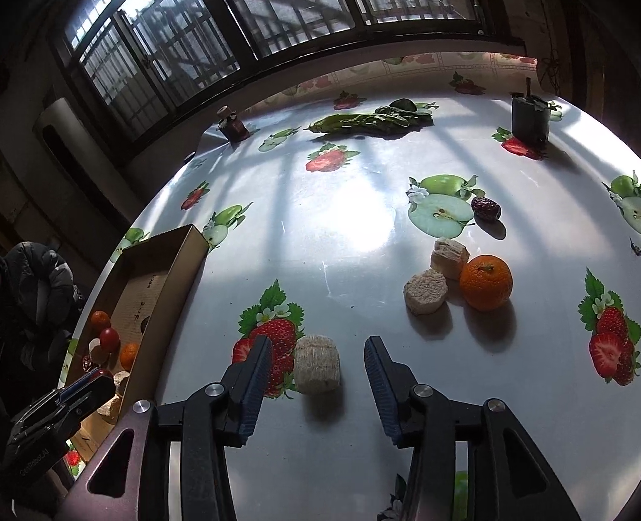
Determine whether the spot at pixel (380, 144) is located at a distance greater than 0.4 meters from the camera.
No

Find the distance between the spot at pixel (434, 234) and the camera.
0.19 meters

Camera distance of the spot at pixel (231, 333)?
0.20 meters

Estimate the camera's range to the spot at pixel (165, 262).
0.31 meters

